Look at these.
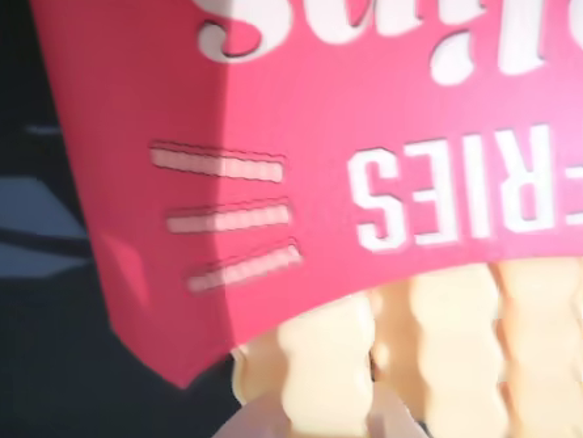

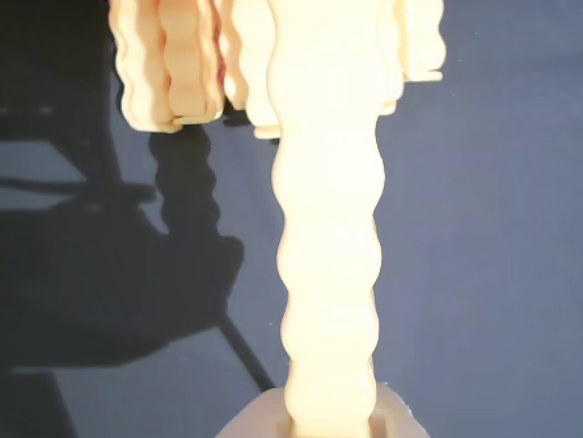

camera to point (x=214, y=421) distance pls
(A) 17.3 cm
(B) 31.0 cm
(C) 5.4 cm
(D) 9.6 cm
A
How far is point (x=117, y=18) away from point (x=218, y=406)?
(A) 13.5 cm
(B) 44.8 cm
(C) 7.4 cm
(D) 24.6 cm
A
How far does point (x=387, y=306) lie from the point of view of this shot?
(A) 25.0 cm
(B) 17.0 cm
B
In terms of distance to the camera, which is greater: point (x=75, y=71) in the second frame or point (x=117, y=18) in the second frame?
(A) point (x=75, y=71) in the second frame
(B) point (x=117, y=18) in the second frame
A
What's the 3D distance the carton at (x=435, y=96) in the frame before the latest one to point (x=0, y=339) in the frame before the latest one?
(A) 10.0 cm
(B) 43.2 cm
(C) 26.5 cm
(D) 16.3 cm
A
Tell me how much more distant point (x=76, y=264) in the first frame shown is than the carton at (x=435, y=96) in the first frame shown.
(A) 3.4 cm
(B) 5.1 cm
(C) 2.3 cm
B
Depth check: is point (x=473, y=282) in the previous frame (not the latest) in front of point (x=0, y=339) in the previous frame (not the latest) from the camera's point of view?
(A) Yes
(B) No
A
